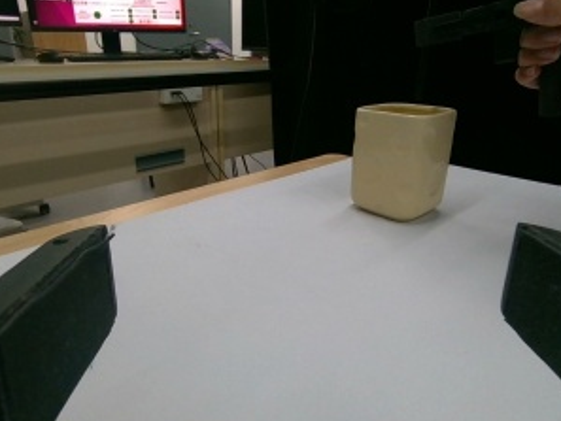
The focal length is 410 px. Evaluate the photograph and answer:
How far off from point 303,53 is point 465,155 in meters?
0.661

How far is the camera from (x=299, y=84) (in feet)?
4.839

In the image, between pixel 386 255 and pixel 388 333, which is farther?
pixel 386 255

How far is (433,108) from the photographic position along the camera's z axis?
0.444 meters

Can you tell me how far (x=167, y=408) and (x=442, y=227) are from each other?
1.051 ft

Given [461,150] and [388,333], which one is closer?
[388,333]

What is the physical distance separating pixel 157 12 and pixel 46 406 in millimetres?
1888

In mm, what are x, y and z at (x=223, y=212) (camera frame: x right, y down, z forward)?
(-63, 2, 450)

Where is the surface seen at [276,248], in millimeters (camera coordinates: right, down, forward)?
(-4, 34, 370)

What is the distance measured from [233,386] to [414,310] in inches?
5.42

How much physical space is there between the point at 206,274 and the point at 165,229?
0.104 meters

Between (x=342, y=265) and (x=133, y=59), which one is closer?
(x=342, y=265)

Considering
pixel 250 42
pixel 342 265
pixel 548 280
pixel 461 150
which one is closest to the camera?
pixel 548 280

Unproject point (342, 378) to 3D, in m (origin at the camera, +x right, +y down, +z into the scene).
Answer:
(0.034, 0.092, 0.223)

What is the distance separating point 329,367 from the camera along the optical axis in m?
0.231

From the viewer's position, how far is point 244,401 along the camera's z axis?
207 mm

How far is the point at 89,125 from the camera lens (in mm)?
1342

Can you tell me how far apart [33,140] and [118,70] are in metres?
0.341

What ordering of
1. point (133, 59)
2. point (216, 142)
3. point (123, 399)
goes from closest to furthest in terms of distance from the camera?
point (123, 399) < point (133, 59) < point (216, 142)

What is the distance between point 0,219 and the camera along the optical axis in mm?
1644

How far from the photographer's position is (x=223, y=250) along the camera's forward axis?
0.363 m

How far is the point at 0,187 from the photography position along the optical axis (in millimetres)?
1215

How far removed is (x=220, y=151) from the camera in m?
1.749
